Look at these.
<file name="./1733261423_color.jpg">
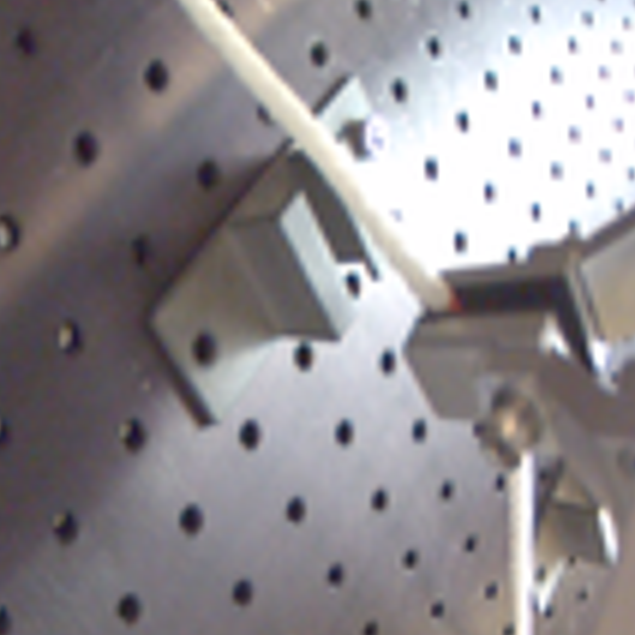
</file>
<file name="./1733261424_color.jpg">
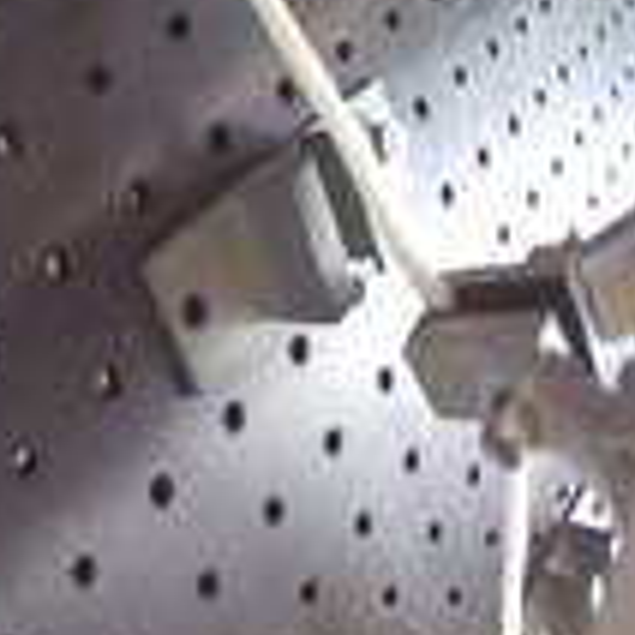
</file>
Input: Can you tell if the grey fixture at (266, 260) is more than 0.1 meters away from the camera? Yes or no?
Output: Yes
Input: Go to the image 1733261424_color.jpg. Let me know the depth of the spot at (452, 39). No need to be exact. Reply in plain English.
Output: It's roughly 0.22 meters from the lens.
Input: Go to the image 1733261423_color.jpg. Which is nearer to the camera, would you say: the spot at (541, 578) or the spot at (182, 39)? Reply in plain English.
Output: The spot at (182, 39) is closer.
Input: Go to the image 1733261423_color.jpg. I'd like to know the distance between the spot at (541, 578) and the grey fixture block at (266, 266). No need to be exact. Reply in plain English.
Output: About 0.19 meters.
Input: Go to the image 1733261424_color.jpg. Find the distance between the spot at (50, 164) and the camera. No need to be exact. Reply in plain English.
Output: Somewhere near 0.13 meters.
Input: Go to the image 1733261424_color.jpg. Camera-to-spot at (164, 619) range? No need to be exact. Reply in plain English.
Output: Somewhere near 0.15 meters.
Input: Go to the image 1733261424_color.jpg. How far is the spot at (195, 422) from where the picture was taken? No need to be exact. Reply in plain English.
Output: I'd say 0.16 meters.
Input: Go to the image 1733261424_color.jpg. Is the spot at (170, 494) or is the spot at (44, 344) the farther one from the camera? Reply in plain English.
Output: The spot at (170, 494) is the more distant one.
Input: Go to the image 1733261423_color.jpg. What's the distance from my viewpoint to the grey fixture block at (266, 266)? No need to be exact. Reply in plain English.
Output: About 0.16 meters from the camera.
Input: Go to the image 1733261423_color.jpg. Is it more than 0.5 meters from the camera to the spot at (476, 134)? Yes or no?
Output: No
